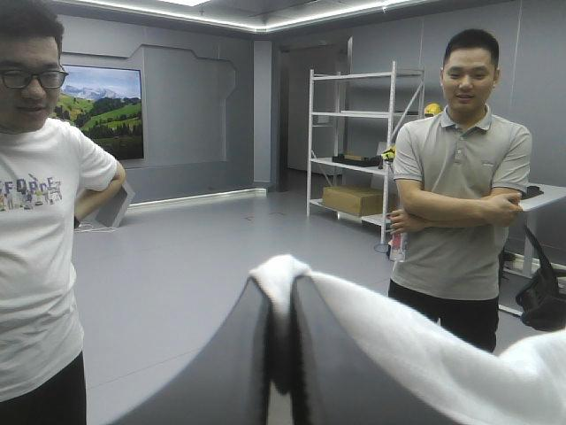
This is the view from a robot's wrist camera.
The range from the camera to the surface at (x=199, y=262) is 4.1m.
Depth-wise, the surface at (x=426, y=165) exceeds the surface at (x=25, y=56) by 0.7m.
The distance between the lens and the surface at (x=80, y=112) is 5.1m.
